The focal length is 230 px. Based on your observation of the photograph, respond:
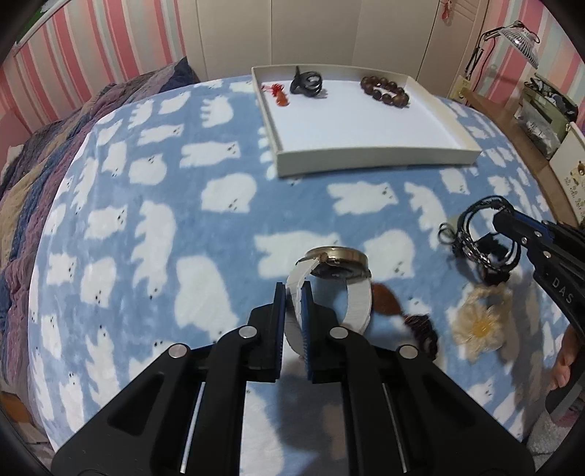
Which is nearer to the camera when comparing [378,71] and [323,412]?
[323,412]

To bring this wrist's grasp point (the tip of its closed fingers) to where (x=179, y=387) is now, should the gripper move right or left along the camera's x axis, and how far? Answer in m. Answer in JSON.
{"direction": "left", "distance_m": 0.033}

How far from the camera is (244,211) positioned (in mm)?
211

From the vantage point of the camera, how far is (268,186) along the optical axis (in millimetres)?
226

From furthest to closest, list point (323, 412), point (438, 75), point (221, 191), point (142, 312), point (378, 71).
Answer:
point (438, 75) → point (378, 71) → point (221, 191) → point (142, 312) → point (323, 412)

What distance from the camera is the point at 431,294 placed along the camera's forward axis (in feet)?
0.595

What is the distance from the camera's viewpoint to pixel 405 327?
167mm

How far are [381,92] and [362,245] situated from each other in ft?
0.975

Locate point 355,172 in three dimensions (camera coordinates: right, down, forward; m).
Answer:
(0.071, -0.071, 0.242)

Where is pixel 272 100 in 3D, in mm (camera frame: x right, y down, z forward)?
(-30, -205, 300)

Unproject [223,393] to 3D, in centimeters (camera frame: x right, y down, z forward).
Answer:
(-1.9, 4.2, 4.8)

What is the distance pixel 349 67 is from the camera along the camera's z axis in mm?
326

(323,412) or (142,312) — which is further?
(142,312)

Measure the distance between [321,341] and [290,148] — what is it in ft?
0.735

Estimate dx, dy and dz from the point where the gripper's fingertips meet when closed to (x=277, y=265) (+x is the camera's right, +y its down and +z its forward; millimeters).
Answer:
(-13, -9, 58)

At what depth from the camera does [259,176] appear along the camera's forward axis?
23.2 cm

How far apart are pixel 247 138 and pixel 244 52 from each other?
889 mm

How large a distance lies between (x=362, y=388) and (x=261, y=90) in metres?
0.385

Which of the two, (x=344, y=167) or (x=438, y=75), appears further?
(x=438, y=75)

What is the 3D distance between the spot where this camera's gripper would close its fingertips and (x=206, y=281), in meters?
0.087

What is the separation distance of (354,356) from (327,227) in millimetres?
152

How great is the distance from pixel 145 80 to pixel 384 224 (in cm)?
143.9

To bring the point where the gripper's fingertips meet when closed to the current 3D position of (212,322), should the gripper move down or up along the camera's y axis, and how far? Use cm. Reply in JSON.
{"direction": "down", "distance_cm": 3.5}

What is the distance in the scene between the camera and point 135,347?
14.3 centimetres

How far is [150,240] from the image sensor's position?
0.621 ft

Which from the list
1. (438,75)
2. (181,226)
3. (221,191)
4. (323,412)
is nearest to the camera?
(323,412)

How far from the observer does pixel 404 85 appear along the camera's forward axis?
367mm
